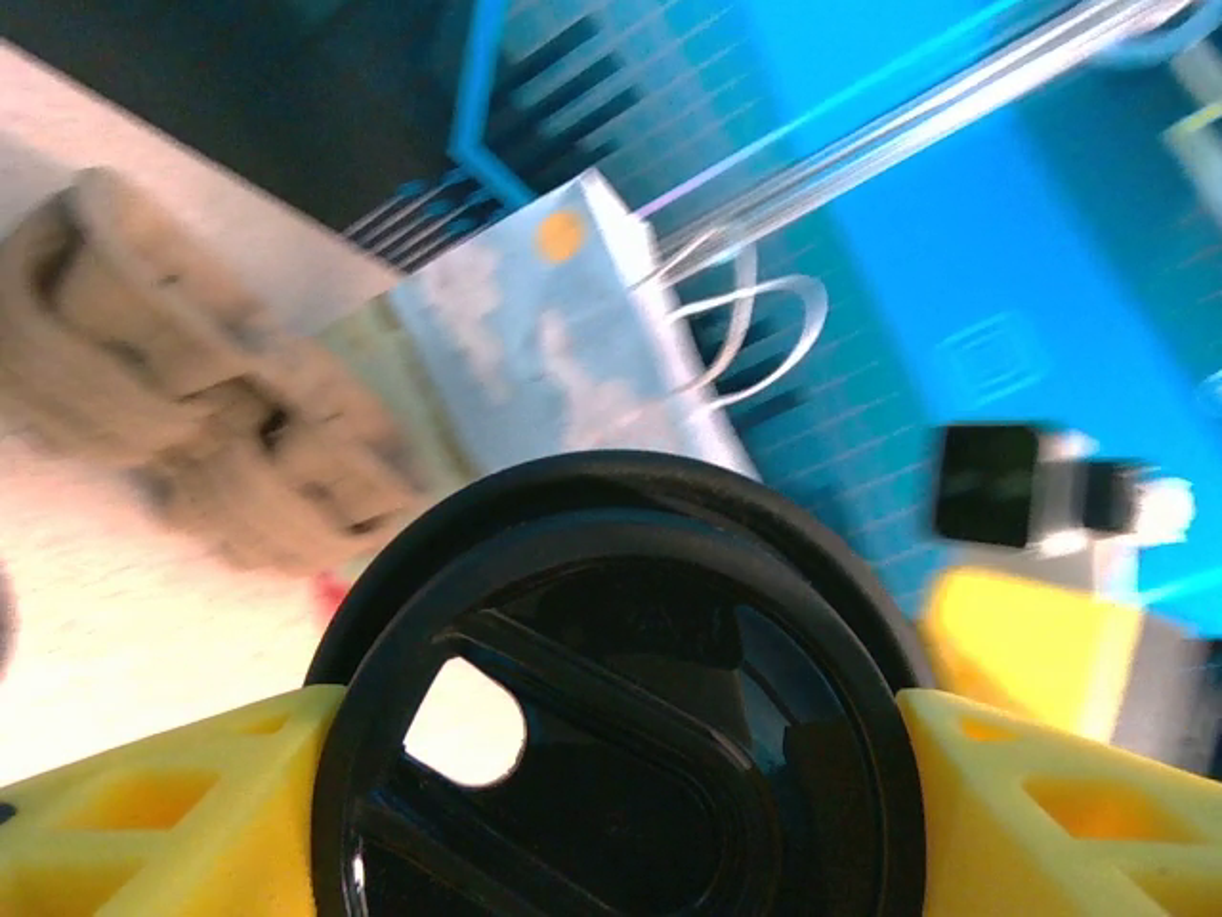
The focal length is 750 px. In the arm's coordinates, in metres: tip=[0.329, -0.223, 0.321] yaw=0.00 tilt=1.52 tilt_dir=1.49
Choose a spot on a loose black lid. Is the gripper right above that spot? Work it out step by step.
Loose black lid: at (631, 633)
Going straight down, the gripper lands at: (621, 730)
Offset right in the picture: about -0.013 m
Offset up in the picture: about 0.001 m
Picture right, in the arm's axes = (cos(yaw), sin(yaw)) = (cos(0.00), sin(0.00)) = (1.000, 0.000)
Picture up, in the arm's axes = (-sin(yaw), cos(yaw)) = (0.000, 1.000)
Move = offset right * picture right + offset up * picture up = -0.013 * (1.000, 0.000) + 0.001 * (0.000, 1.000) = (-0.013, 0.001) m
Target = tip + move = (0.329, -0.223) + (-0.013, 0.001) = (0.316, -0.222) m
Distance to move = sqrt((-0.013)^2 + 0.001^2) = 0.013 m
Lined up (within 0.02 m)? 0.013 < 0.02, so yes
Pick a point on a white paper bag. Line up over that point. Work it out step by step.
White paper bag: at (556, 325)
Going straight down, the gripper lands at: (621, 730)
Offset right in the picture: about 0.054 m, after correcting for the viewing angle (in raw pixels, the point is left of the landing spot)
Offset up in the picture: about 0.334 m
Picture right, in the arm's axes = (cos(yaw), sin(yaw)) = (cos(0.00), sin(0.00)) = (1.000, 0.000)
Picture up, in the arm's axes = (-sin(yaw), cos(yaw)) = (0.000, 1.000)
Move = offset right * picture right + offset up * picture up = 0.054 * (1.000, 0.000) + 0.334 * (0.000, 1.000) = (0.054, 0.334) m
Target = tip + move = (0.329, -0.223) + (0.054, 0.334) = (0.383, 0.111) m
Distance to move = sqrt(0.054^2 + 0.334^2) = 0.338 m
Lined up already (within 0.02 m)? 0.338 >= 0.02, so no
